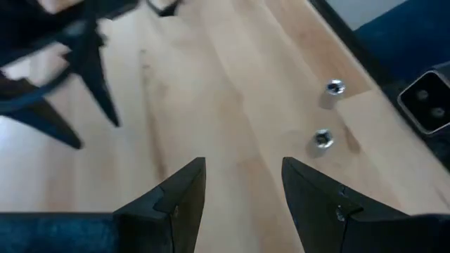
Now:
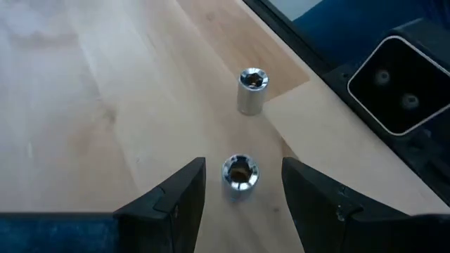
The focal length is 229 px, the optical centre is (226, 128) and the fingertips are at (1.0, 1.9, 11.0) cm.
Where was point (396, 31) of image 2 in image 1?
[435, 68]
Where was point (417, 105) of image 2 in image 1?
[442, 114]
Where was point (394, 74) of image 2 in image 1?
[431, 94]
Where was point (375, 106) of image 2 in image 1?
[415, 112]
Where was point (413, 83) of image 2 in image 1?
[442, 101]
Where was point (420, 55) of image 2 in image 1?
[447, 85]
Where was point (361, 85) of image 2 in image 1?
[408, 98]
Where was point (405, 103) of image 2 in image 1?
[434, 113]
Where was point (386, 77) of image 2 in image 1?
[425, 94]
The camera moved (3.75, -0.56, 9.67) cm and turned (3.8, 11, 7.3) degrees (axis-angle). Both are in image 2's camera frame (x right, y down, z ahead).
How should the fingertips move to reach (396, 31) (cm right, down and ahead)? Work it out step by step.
In image 1: (435, 68)
Lens distortion: small
Corrected for the turn = (435, 68) rotated by (-3.8, -11, -7.3) degrees = (357, 71)
Parallax in y = 71 − 31 = 40 px
Pixels from centre = 71 − 128 = -57 px
Depth = (focal length × move down − pixels from centre × move ahead) ÷ parallax = (229 × (-0.56) − (-57) × 9.67) ÷ 40 = (-128.24 − (-551.19)) ÷ 40 = 422.95 ÷ 40 = 10.6 cm
Right of the camera ≈ 8.0 cm
Down from the camera ≈ -4.6 cm
From the fingertips = (right, down, depth) − fingertips = (8.0, -4.6, 10.6) − (1.0, 1.9, 11.0) = (7.0, -6.5, -0.4) cm
Between the fingers? no
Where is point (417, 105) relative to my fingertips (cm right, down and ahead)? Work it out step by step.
In image 1: (442, 114)
Lens distortion: small
Corrected for the turn = (442, 114) rotated by (-3.8, -11, -7.3) degrees = (368, 109)
Parallax in x = 368 − 417 = -49 px
Pixels from centre = 368 − 226 = 142 px
Depth = (focal length × move right − pixels from centre × move ahead) ÷ parallax = (229 × 3.75 − 142 × 9.67) ÷ (-49) = (858.75 − 1373.14) ÷ (-49) = -514.39 ÷ (-49) = 10.5 cm
Right of the camera = (x − centre x) × depth ÷ focal length = (417 − 226) × 10.5 ÷ 229 = 8.8 cm
Down from the camera = (y − centre y) × depth ÷ focal length = (105 − 128) × 10.5 ÷ 229 = -1.1 cm
From the fingertips = (right, down, depth) − fingertips = (8.8, -1.1, 10.5) − (1.0, 1.9, 11.0) = (7.8, -3.0, -0.5) cm
Between the fingers? no
